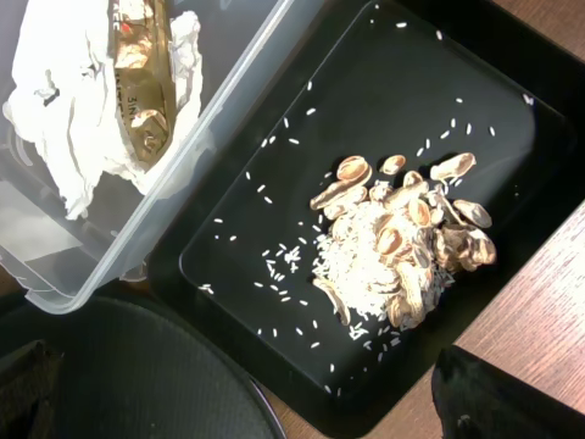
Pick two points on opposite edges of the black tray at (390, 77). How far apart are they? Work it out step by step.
Actual span ≈ 28.0 cm
Opposite edges: (238, 361), (523, 26)
Span in pixels = √((523 - 238)² + (361 - 26)²) = 440 px
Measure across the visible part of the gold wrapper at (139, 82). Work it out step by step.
Actual span ≈ 3.8 cm
Opposite edges: (117, 84), (172, 80)
Span in pixels = √((172 - 117)² + (84 - 80)²) = 55 px
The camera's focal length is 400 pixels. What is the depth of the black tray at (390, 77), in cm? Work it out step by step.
Distance = focal length × actual span / span in pixels = 400 × 28.0 / 440 = 25.5 cm
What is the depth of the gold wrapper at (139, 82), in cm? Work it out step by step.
Distance = focal length × actual span / span in pixels = 400 × 3.8 / 55 = 27.6 cm
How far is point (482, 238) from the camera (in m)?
0.249
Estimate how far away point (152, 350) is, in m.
0.320
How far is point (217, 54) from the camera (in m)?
0.291
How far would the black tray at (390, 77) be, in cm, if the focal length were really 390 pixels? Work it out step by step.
Distance = focal length × actual span / span in pixels = 390 × 28.0 / 440 = 24.8 cm
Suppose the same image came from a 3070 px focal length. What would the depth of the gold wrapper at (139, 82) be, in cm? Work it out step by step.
Distance = focal length × actual span / span in pixels = 3070 × 3.8 / 55 = 212.1 cm
